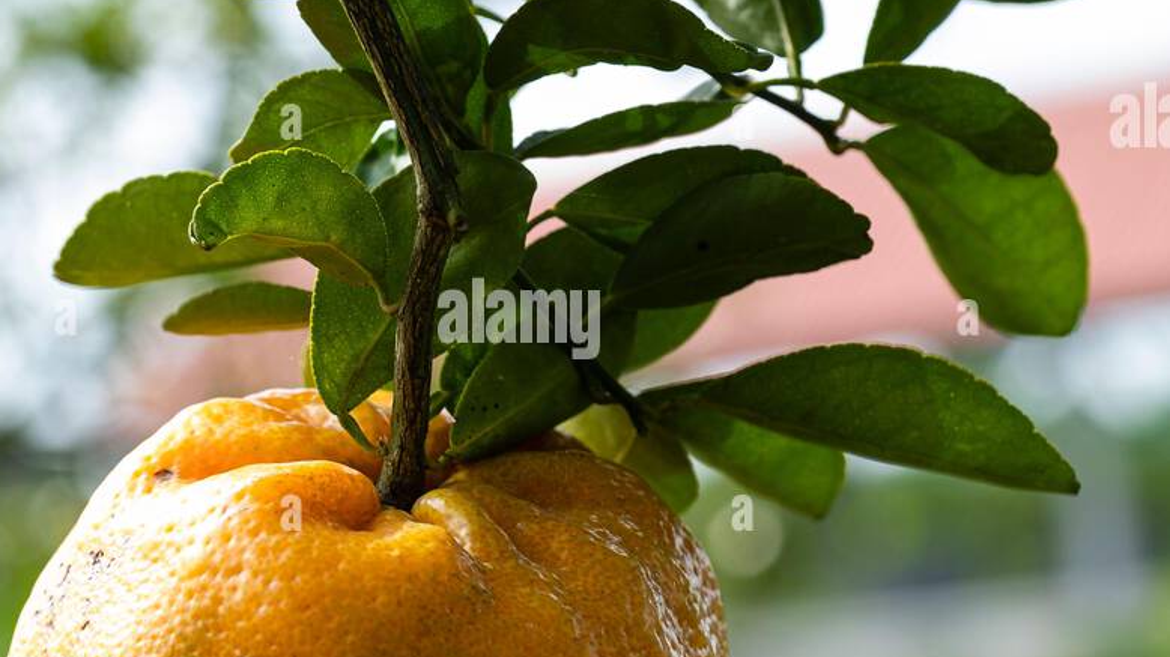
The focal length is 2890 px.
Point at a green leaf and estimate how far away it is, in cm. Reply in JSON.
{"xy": [895, 412], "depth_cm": 31.9}
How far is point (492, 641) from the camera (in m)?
0.283
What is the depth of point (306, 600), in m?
0.280
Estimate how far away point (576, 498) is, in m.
0.304
